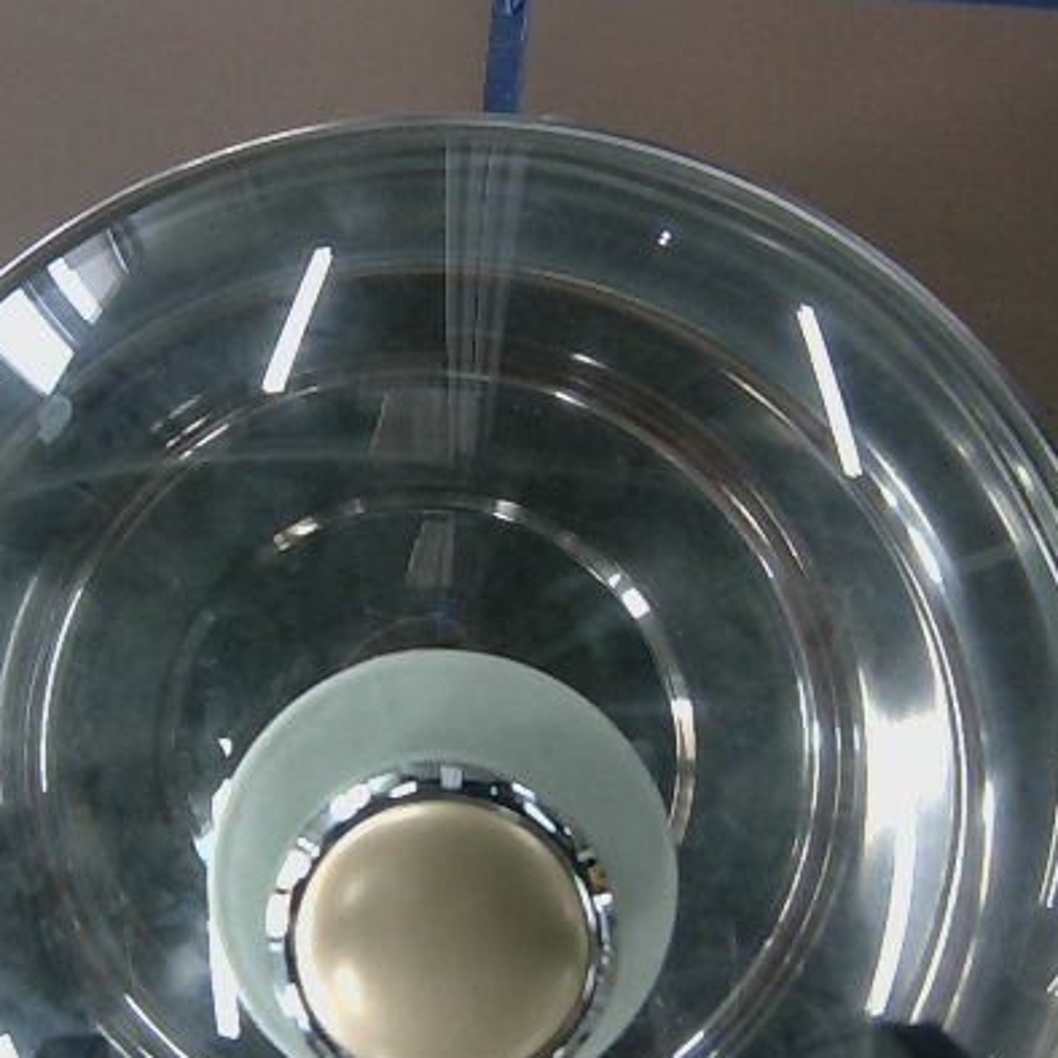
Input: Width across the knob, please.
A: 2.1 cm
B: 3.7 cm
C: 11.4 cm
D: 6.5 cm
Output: B
